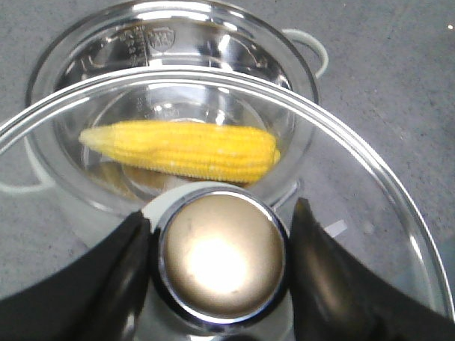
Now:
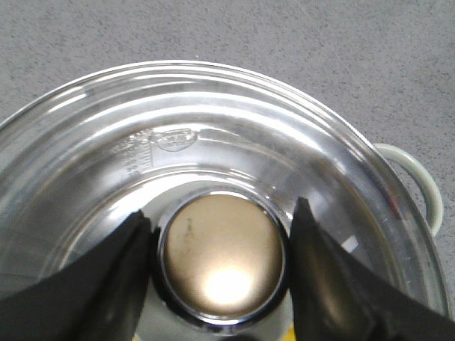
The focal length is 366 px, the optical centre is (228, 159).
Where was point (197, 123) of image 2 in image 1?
[174, 26]
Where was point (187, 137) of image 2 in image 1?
[168, 36]
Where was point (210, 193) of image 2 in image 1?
moved
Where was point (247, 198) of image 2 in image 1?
moved
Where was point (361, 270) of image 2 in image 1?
on the gripper
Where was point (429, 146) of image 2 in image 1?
[359, 75]
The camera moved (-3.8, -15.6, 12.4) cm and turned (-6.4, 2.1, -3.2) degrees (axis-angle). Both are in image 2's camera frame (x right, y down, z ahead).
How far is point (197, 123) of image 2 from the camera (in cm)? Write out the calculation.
Match in image 1: (174, 26)
Lens distortion: small
Without the rotation = (174, 26) rotated by (6.4, -2.1, 3.2) degrees = (166, -27)
Disparity in y = -27 - 123 = -150 px
Pixels from centre = -27 - 159 = -186 px
Depth = (focal length * move down - pixels from centre * move ahead) / disparity = (366 * (-15.6) - (-186) * 12.4) / (-150) = (-5709.6 - (-2306.4)) / (-150) = -3403.2 / (-150) = 22.7 cm
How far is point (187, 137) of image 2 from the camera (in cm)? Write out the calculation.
Match in image 1: (168, 36)
Lens distortion: small
Without the rotation = (168, 36) rotated by (6.4, -2.1, 3.2) degrees = (160, -16)
Disparity in y = -16 - 137 = -153 px
Pixels from centre = -16 - 159 = -175 px
Depth = (focal length * move down - pixels from centre * move ahead) / disparity = (366 * (-15.6) - (-175) * 12.4) / (-153) = (-5709.6 - (-2170)) / (-153) = -3539.6 / (-153) = 23.1 cm
